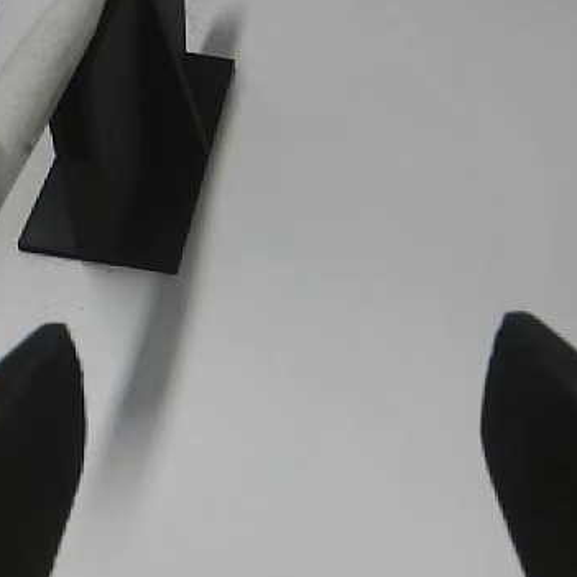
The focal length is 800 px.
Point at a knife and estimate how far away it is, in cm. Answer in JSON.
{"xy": [32, 81], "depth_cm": 25.8}
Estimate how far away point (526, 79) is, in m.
0.503
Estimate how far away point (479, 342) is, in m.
0.382
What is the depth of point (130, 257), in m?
0.389
